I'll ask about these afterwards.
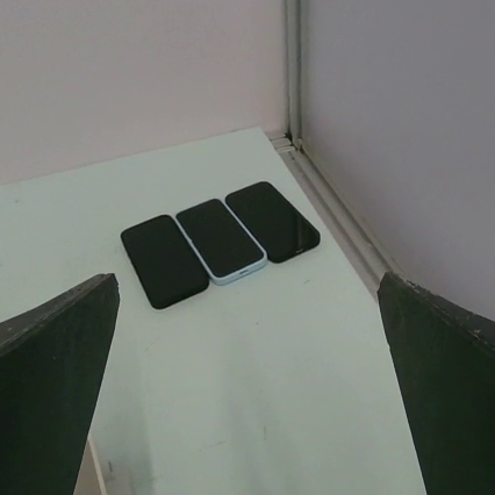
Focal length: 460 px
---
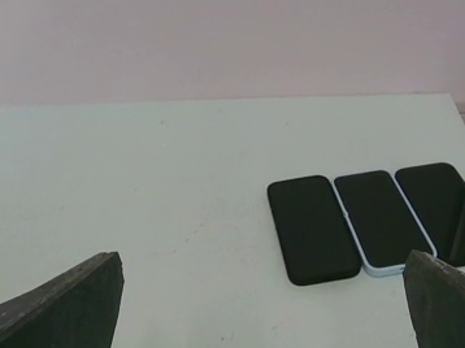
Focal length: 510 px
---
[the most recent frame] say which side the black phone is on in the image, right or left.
Right
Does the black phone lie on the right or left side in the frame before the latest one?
Left
